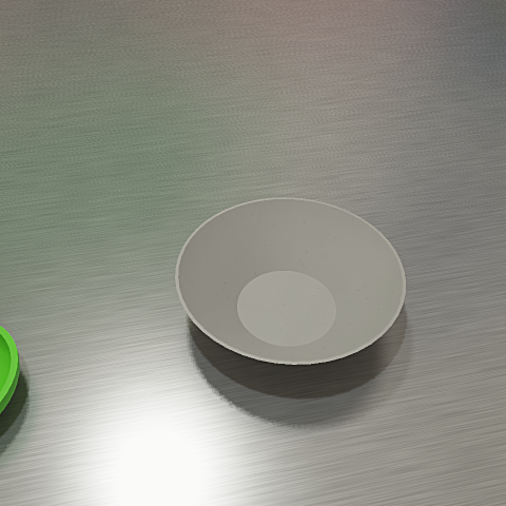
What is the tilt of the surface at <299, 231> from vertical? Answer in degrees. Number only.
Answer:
46
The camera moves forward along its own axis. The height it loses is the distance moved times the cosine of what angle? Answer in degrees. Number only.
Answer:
46
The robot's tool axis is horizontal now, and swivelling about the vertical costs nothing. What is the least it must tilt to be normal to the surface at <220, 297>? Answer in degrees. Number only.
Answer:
47
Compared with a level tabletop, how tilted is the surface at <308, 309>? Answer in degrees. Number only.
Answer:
0
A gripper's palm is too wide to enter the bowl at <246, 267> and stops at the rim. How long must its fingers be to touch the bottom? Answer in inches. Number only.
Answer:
1.6
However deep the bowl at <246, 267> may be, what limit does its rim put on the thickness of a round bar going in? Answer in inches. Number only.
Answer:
6.3
